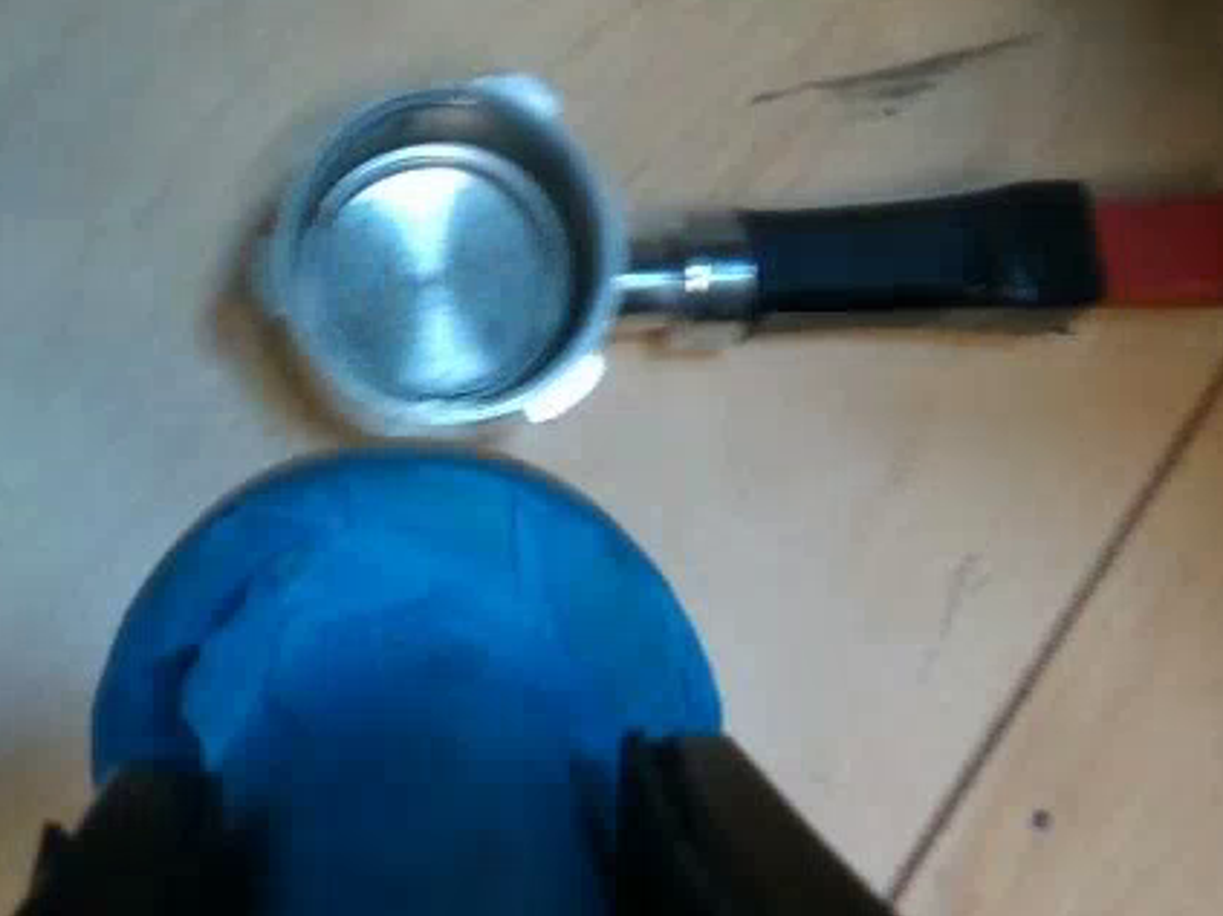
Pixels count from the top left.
Let me know the length of the dark handle at x=1016, y=244. Spell it out.
Answer: Seven centimetres
Quick check: width of the dark handle at x=1016, y=244? Spell it out.
Answer: Two centimetres
